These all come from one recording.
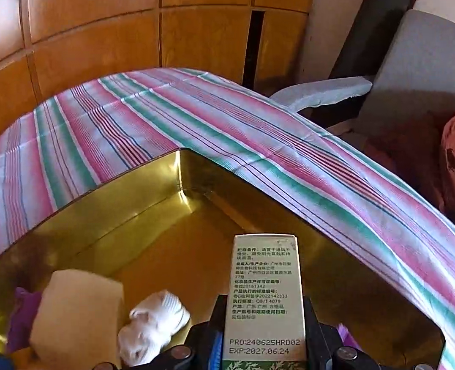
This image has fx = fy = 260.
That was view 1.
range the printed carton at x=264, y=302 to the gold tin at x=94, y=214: 18 centimetres
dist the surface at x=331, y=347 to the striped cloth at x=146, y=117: 41 centimetres
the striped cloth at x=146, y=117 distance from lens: 40 centimetres
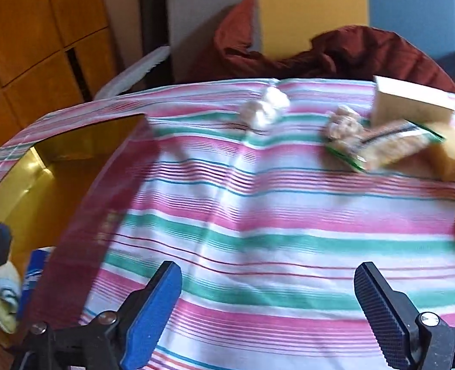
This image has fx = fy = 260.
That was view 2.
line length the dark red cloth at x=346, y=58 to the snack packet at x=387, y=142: 40 centimetres
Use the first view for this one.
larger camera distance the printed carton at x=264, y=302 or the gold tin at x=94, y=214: The gold tin
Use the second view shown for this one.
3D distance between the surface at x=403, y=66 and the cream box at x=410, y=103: 32 centimetres
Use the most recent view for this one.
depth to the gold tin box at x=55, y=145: 36 centimetres
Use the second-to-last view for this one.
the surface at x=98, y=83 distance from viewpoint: 55 centimetres
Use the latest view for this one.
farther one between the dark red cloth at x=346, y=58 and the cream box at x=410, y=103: The dark red cloth
